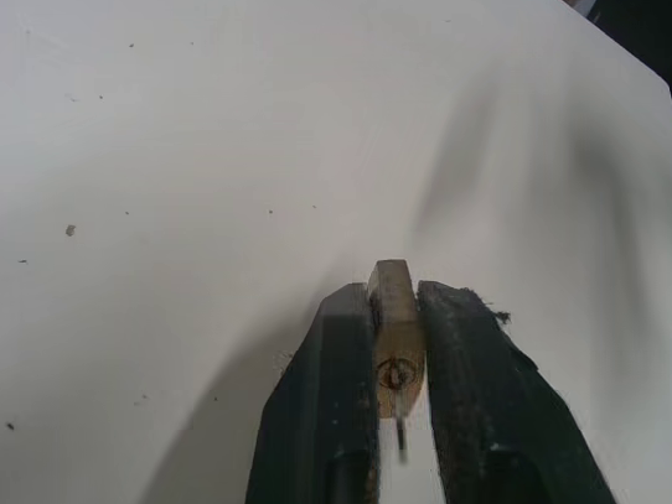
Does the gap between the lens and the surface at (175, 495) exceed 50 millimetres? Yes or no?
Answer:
yes
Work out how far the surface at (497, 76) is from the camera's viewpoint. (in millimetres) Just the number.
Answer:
271
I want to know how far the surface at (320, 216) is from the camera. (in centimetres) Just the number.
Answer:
14.6
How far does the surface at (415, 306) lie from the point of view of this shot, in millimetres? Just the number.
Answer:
94
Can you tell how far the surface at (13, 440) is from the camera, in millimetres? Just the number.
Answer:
86
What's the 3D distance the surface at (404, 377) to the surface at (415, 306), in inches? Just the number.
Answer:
0.5
